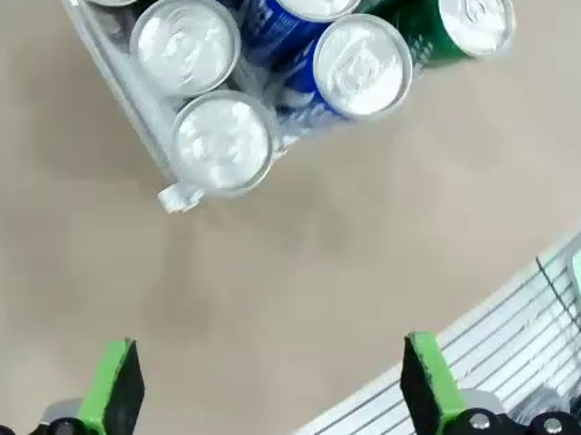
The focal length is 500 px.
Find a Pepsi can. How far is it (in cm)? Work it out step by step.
Pixel: (350, 74)
Opposite edges: (332, 25), (351, 119)
Size in pixels = √((351 − 332)² + (119 − 25)²) = 96 px
Actual size ≈ 4.7 cm
Depth = focal length × actual size ÷ size in pixels = 500 × 4.7 ÷ 96 = 24.5 cm
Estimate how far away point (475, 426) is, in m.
0.096
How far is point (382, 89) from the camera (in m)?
0.238
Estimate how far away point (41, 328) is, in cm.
35.2
